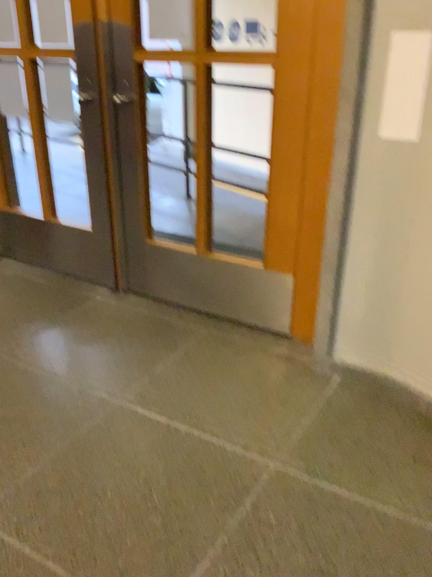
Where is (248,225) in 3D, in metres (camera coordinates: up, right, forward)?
(0.45, 0.23, 4.08)

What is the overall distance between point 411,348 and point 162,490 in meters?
1.07

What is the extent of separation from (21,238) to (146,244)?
3.23ft

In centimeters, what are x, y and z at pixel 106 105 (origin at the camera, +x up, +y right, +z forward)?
(88, -53, 274)

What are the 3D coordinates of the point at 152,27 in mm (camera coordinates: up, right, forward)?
(1154, -284, 2542)

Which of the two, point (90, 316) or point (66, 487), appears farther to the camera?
point (90, 316)

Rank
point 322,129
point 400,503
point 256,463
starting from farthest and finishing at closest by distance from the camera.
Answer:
point 322,129, point 256,463, point 400,503

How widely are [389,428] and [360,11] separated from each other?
143 cm

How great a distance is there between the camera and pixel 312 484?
1822 millimetres

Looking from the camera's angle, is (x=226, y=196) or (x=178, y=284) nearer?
(x=178, y=284)

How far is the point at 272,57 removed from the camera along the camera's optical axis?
226 cm

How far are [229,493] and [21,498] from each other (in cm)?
66

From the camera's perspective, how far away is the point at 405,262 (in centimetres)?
210

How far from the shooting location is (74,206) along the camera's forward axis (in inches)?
171

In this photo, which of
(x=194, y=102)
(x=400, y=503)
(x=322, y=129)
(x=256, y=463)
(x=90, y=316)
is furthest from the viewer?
(x=90, y=316)

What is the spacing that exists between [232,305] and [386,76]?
1288 mm

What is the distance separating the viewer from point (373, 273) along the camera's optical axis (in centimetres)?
220

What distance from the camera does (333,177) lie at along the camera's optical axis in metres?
2.18

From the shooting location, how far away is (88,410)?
2.16 metres

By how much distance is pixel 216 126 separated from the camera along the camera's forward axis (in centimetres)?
405

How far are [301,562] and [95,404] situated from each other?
99 cm

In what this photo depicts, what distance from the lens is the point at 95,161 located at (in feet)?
9.52
